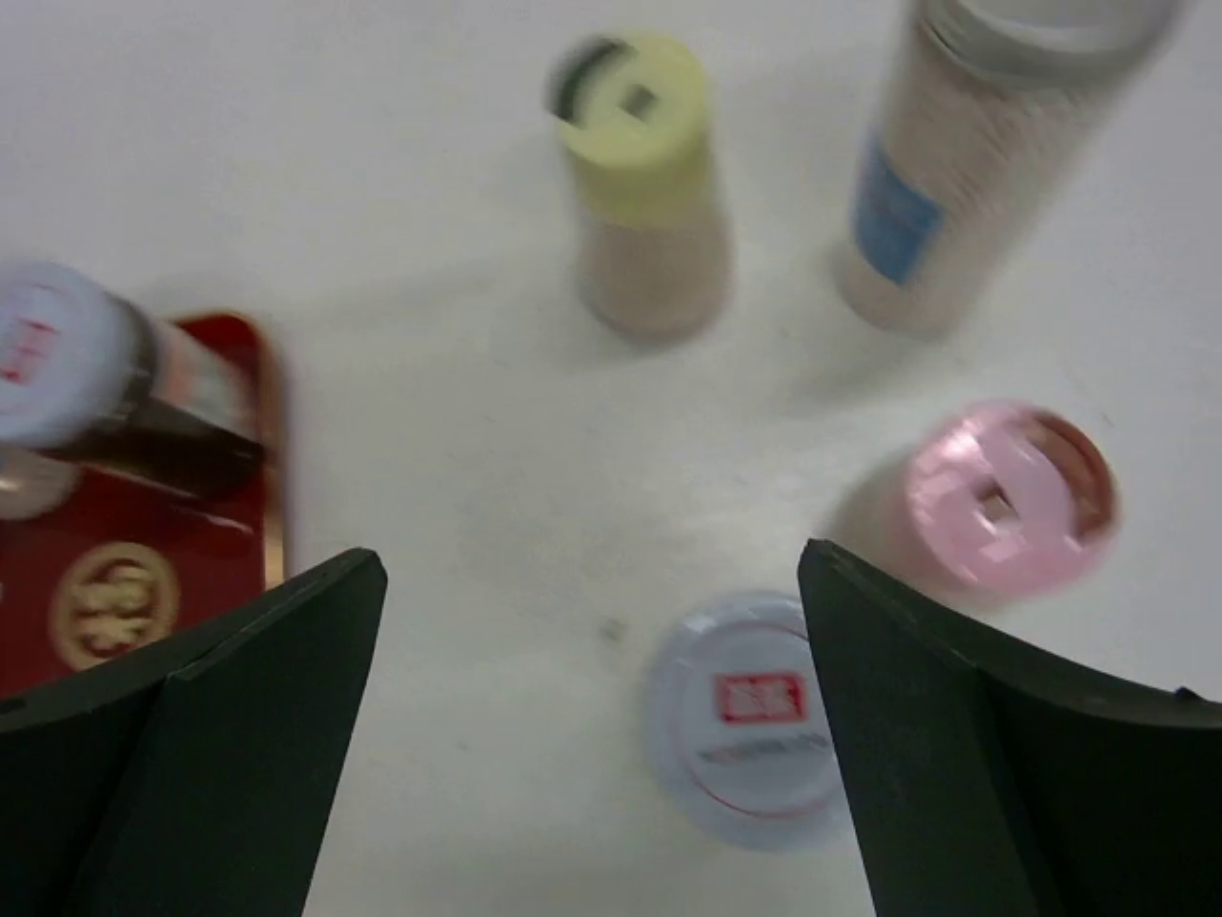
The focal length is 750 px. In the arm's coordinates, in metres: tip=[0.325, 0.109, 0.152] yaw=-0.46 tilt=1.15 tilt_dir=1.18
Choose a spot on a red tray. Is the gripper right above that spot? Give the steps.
Red tray: at (128, 564)
Going straight down, the gripper lands at: (661, 616)
Error right in the image: about -0.227 m
Error up in the image: about 0.027 m
Image right, in the arm's axes = (cos(yaw), sin(yaw)) = (cos(-0.46), sin(-0.46)) = (0.896, -0.444)
Image up, in the arm's axes = (-sin(yaw), cos(yaw)) = (0.444, 0.896)
Move = error right * image right + error up * image up = -0.227 * (0.896, -0.444) + 0.027 * (0.444, 0.896) = (-0.191, 0.125) m
Target = tip + move = (0.325, 0.109) + (-0.191, 0.125) = (0.134, 0.234) m
Distance to move = sqrt((-0.191)^2 + 0.125^2) = 0.228 m
Lined up (within 0.02 m)? 0.228 >= 0.02, so no
